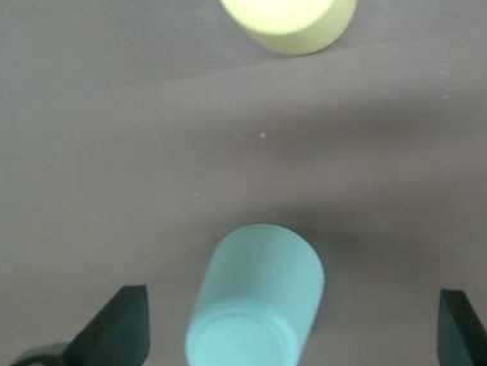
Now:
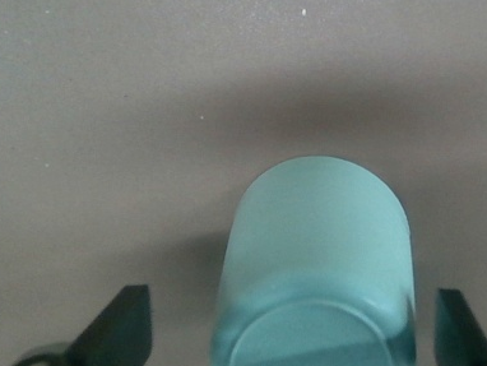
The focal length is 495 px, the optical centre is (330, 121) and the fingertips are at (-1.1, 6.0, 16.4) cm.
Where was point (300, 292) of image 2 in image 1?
[236, 311]
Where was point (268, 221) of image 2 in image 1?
[227, 268]
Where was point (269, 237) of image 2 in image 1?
[225, 278]
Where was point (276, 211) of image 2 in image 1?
[234, 261]
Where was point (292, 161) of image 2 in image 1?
[253, 226]
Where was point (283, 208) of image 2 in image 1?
[238, 260]
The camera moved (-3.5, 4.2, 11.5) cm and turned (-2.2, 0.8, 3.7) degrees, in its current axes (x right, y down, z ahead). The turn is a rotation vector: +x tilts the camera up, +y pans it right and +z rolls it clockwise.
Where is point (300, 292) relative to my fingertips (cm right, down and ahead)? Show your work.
Match in image 1: (236, 311)
Lens distortion: small
With the camera's turn undone = (236, 311) rotated by (2.2, -0.8, -3.7) degrees = (242, 296)
Disparity in x = 242 - 300 = -58 px
Pixels from centre = 242 - 330 = -88 px
Depth = (focal length * move right - pixels from centre * move ahead) / disparity = (495 * (-3.5) - (-88) * 11.5) / (-58) = (-1732.5 - (-1012)) / (-58) = -720.5 / (-58) = 12.4 cm
Right of the camera = (x - centre x) * depth / focal length = (300 - 330) * 12.4 / 495 = -0.8 cm
Down from the camera = (y - centre y) * depth / focal length = (292 - 121) * 12.4 / 495 = 4.3 cm
From the fingertips = (right, down, depth) - fingertips = (-0.8, 4.3, 12.4) - (-1.1, 6.0, 16.4) = (0.3, -1.7, -4.0) cm
Between the fingers? no
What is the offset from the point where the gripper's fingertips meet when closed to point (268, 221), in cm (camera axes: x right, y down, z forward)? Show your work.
Match in image 1: (227, 268)
Lens distortion: small
With the camera's turn undone = (227, 268) rotated by (2.2, -0.8, -3.7) degrees = (230, 254)
Disparity in x = 230 - 268 = -38 px
Pixels from centre = 230 - 330 = -100 px
Depth = (focal length * move right - pixels from centre * move ahead) / disparity = (495 * (-3.5) - (-100) * 11.5) / (-38) = (-1732.5 - (-1150)) / (-38) = -582.5 / (-38) = 15.3 cm
Right of the camera = (x - centre x) * depth / focal length = (268 - 330) * 15.3 / 495 = -1.9 cm
Down from the camera = (y - centre y) * depth / focal length = (221 - 121) * 15.3 / 495 = 3.1 cm
From the fingertips = (right, down, depth) - fingertips = (-1.9, 3.1, 15.3) - (-1.1, 6.0, 16.4) = (-0.8, -2.9, -1.1) cm
Between the fingers? no
